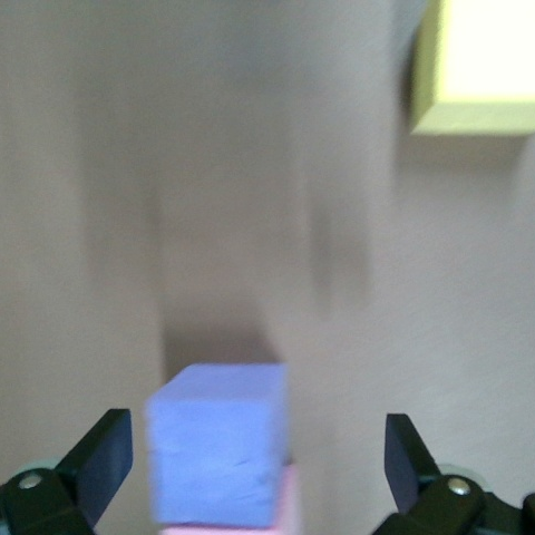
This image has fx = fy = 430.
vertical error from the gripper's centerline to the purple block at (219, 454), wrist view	0.8 in down
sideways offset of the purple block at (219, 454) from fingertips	0.8 in to the left
